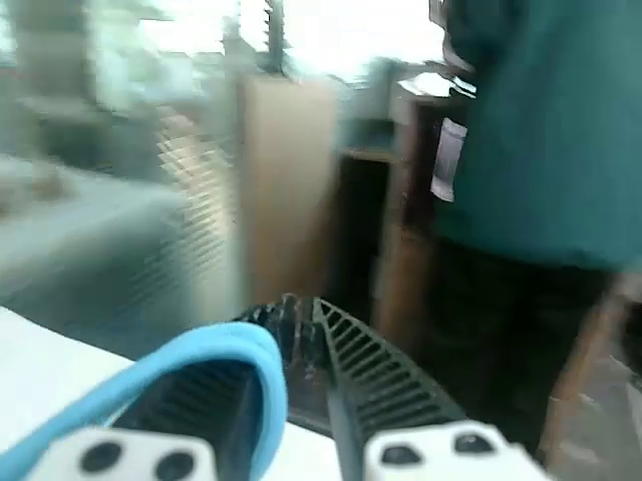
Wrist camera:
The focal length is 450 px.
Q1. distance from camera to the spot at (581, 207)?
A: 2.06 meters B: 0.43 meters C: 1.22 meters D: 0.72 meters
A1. D

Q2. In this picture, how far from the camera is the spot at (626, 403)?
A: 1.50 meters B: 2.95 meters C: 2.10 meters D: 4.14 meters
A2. A

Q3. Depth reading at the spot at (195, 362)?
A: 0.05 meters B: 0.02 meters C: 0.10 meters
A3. C

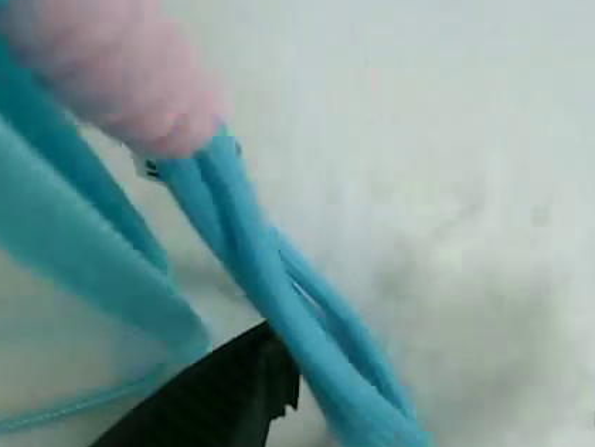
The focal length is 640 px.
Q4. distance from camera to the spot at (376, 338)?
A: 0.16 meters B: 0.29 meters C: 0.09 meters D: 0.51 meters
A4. A

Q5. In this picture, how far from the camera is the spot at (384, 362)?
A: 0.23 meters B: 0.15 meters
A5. B

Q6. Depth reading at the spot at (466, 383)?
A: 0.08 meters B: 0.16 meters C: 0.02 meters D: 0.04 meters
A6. B

